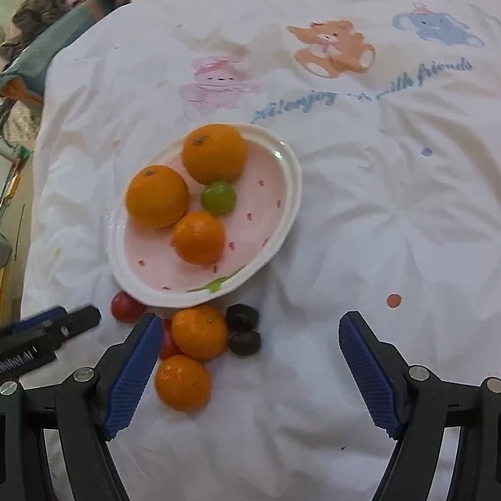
What's the grasp width for the green fruit at (x=219, y=197)?
=> 3.2 cm
distance camera the white cloth at (x=469, y=169)
=> 18.4 cm
Measure the straight-line distance from the green fruit at (x=219, y=197) to the white cloth at (x=469, y=169).
=> 22.1 cm
